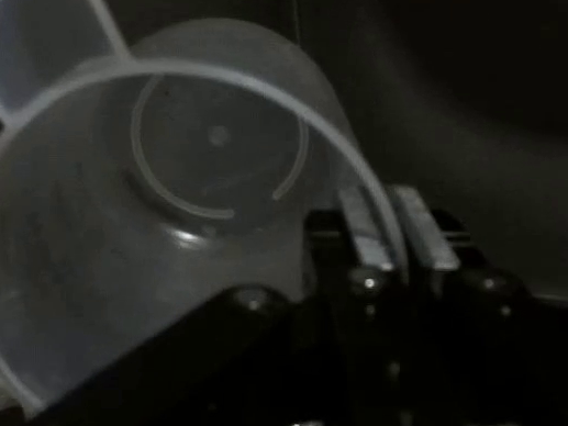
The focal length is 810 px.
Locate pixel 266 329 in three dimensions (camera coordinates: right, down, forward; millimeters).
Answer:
(-3, 16, 115)

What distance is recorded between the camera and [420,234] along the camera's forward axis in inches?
5.91

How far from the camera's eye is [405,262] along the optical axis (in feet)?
0.480

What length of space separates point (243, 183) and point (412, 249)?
91 millimetres

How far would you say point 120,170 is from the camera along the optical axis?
217 mm

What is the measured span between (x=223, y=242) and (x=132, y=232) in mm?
27

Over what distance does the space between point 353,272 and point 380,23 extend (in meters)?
0.156

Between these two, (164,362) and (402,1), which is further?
(402,1)

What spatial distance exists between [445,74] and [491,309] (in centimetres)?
18.3

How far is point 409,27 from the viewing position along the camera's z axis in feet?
0.910

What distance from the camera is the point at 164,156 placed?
0.224 meters

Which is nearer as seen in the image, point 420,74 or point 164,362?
point 164,362

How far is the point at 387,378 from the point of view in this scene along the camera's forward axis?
0.329 ft

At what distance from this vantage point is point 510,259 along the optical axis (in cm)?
30.6

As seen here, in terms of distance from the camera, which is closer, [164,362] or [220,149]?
[164,362]

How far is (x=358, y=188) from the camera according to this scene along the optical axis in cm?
17.0

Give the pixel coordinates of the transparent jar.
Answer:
[170, 240]

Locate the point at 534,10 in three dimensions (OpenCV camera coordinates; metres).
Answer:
(0.087, -0.071, 0.285)
